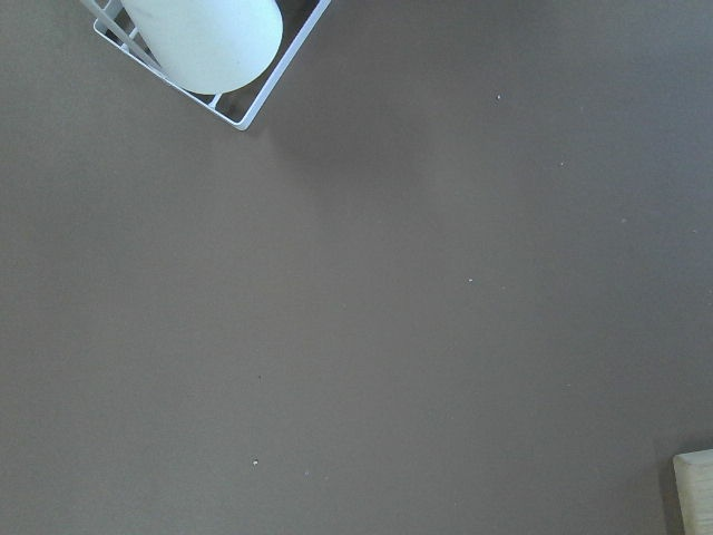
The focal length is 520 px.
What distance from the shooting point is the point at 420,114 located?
1.242ft

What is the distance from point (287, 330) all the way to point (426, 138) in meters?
0.173

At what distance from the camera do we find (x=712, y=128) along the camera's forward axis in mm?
371

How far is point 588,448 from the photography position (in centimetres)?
37.2

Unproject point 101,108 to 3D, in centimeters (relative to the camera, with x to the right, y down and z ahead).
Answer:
(-19.1, -12.1, 38.7)

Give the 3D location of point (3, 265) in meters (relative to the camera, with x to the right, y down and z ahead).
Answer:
(-0.265, -0.004, 0.388)

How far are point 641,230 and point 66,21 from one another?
1.485ft

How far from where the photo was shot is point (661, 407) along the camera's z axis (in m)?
0.370

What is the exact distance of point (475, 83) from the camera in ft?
1.238

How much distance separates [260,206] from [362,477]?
0.694 feet

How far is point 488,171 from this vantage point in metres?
0.376

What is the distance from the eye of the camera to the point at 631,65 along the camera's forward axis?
37.4cm

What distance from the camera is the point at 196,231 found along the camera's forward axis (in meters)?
0.383

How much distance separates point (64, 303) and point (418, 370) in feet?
0.877

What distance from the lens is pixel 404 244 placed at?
0.378m

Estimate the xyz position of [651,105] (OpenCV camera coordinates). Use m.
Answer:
(0.212, -0.119, 0.373)

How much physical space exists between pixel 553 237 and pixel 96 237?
33.6 cm

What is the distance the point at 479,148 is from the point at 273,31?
16.7cm
